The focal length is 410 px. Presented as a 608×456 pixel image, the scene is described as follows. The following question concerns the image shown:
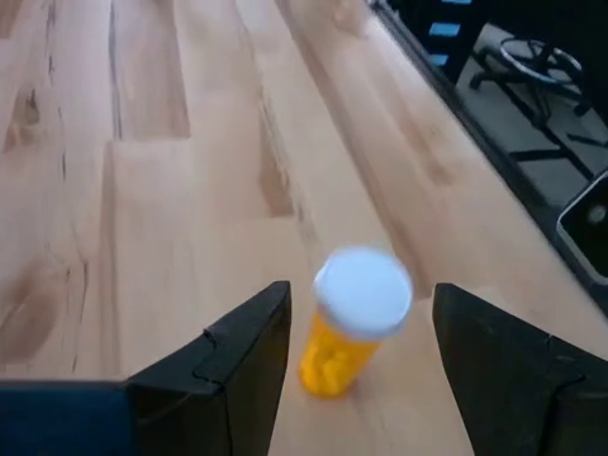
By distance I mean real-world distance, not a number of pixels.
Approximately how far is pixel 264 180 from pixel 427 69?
198mm

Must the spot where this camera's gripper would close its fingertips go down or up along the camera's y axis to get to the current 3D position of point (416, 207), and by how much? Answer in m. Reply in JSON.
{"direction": "up", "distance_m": 0.032}

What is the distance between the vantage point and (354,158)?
0.806 ft

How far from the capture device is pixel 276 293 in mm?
95

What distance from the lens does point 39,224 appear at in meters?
0.18

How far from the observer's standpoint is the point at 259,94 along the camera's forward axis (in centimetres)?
27.5

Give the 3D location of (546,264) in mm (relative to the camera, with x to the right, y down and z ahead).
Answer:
(132, 20, 213)

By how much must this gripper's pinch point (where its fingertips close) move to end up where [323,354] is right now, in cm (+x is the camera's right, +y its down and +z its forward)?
(-1.2, 2.1, 2.3)

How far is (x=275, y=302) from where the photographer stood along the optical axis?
0.09 meters

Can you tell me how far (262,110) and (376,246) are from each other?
119 millimetres

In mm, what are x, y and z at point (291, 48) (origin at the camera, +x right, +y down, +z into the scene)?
(-9, -140, 322)

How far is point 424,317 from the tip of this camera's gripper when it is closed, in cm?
8.5

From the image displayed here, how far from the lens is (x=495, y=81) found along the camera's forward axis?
7.154 ft

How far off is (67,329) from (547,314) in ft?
0.69

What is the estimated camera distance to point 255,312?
8.5cm

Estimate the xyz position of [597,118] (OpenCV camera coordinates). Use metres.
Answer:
(1.568, -0.587, 2.073)

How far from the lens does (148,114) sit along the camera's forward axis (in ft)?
0.80

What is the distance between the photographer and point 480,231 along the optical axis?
0.731ft

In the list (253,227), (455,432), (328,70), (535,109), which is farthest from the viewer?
(535,109)

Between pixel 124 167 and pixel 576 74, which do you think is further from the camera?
pixel 576 74

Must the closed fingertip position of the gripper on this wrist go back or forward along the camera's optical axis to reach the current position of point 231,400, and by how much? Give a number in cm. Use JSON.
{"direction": "back", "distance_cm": 5.1}

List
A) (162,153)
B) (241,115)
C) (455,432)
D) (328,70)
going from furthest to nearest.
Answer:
(328,70) > (241,115) > (162,153) > (455,432)

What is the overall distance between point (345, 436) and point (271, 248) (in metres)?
0.09

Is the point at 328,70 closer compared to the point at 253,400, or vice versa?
the point at 253,400

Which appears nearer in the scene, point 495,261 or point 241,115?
point 495,261

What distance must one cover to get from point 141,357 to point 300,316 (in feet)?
0.21

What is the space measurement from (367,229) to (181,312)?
98 mm
